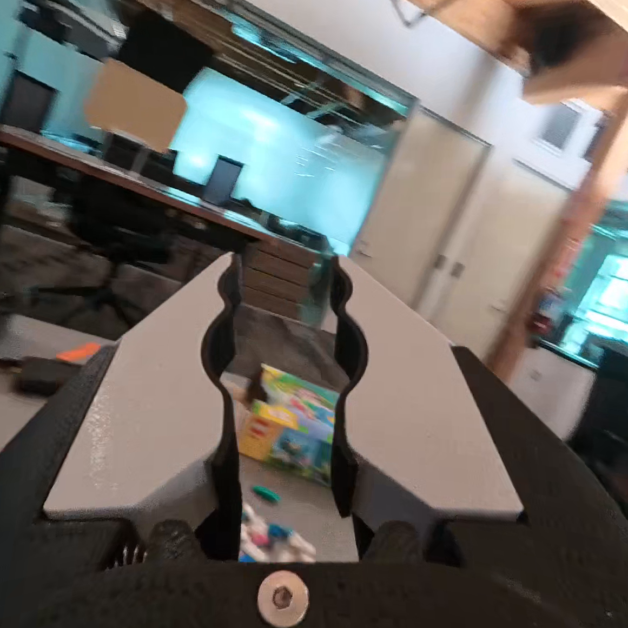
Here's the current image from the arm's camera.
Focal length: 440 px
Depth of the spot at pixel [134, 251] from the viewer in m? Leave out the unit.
2.2
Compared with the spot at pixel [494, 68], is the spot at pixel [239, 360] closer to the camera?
Yes.
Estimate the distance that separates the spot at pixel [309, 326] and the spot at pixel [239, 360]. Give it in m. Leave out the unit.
1.8
